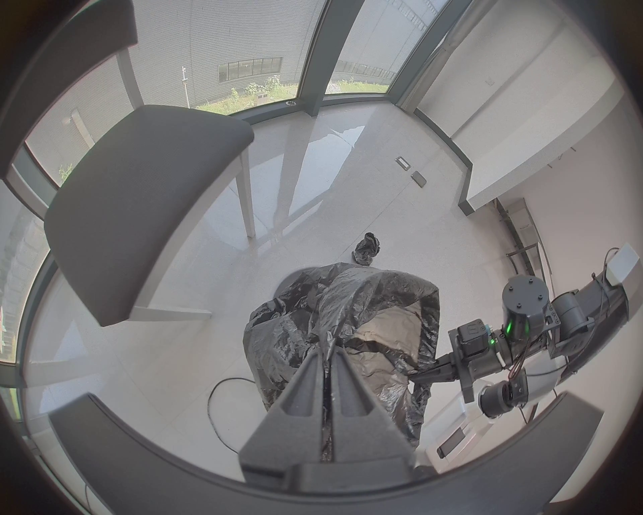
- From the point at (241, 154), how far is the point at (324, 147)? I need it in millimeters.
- 801 mm
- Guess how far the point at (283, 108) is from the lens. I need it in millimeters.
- 859 mm
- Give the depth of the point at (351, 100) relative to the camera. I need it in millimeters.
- 1207 mm
